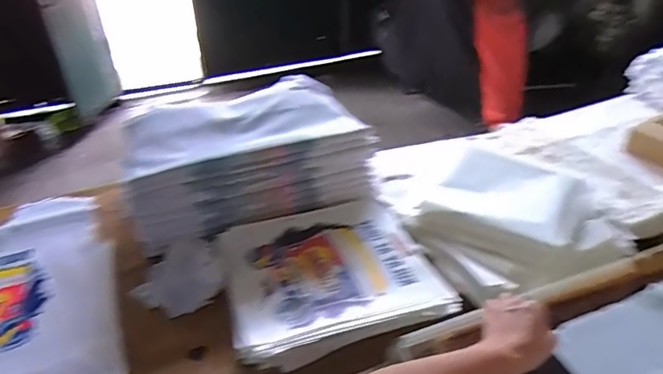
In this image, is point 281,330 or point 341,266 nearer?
point 281,330

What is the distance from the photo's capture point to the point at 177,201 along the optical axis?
107.6 centimetres

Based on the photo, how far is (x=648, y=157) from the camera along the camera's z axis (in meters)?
1.434

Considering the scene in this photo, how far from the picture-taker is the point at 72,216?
1208 mm

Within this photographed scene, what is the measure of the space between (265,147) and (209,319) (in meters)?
0.403

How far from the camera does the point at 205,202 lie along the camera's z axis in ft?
3.609

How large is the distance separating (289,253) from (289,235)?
0.061 m

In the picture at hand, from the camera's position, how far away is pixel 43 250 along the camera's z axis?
1105 millimetres

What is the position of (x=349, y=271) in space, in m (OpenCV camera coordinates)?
(0.037, 0.171, 0.992)

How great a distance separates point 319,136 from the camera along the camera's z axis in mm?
1159

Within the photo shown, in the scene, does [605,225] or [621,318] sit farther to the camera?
[605,225]

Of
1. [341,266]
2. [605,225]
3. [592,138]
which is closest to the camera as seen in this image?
[341,266]

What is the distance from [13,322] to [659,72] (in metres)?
2.088

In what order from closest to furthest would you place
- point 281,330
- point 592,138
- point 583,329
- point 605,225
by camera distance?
point 583,329
point 281,330
point 605,225
point 592,138

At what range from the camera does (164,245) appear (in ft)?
3.584

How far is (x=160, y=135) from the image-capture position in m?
1.199

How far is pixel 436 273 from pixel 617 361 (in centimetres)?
41.3

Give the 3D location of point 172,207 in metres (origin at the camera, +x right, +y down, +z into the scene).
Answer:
(-0.351, 0.046, 1.079)

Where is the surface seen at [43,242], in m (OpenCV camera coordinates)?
(-0.664, 0.128, 1.126)

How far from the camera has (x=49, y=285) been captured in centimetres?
104.5

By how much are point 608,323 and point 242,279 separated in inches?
24.92

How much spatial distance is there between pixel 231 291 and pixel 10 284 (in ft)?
1.596
